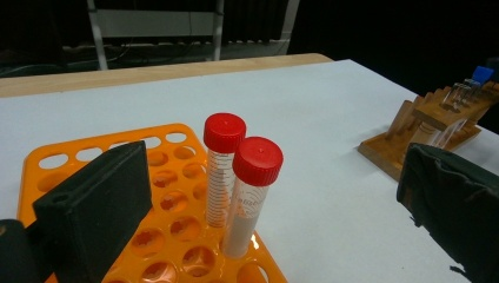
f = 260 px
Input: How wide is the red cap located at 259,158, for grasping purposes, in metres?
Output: Roughly 0.019 metres
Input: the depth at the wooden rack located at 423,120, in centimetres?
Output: Roughly 26.2 centimetres
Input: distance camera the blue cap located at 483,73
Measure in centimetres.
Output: Roughly 29.5 centimetres
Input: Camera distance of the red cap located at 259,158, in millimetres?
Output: Roughly 106 millimetres
